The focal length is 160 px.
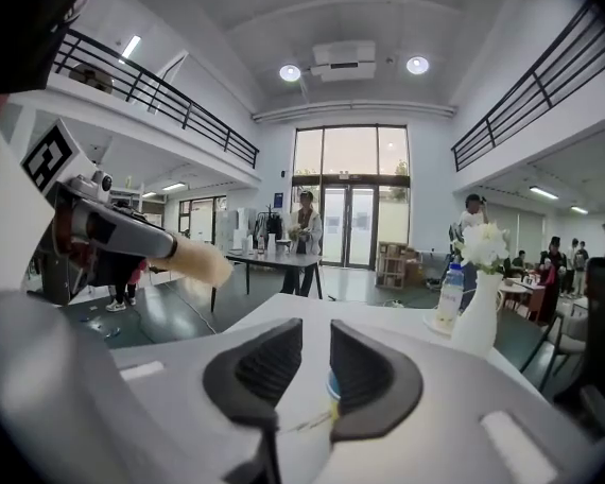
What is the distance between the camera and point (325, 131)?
172.85 inches

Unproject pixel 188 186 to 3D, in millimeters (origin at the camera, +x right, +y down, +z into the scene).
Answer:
(-3672, -1754, 4468)

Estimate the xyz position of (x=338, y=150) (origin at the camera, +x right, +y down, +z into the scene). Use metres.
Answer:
(1.016, -2.737, 4.294)

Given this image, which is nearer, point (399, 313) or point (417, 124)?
point (399, 313)

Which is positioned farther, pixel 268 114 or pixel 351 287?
pixel 268 114

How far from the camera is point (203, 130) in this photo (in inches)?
116.50

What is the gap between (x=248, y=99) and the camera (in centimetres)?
387.1

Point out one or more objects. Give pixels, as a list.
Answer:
- cup (332,386)

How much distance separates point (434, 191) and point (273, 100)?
5.752 meters

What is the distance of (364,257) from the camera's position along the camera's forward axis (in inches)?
167.94

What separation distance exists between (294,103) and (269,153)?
1819 mm

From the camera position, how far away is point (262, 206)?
492.4 centimetres

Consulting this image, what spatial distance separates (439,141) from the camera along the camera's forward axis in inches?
119.82

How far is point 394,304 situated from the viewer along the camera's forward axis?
202.1 cm

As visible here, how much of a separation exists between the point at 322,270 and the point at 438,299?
2774 millimetres

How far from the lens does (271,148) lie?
4756 mm

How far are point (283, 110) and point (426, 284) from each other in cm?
598.6

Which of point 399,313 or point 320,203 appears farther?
point 320,203
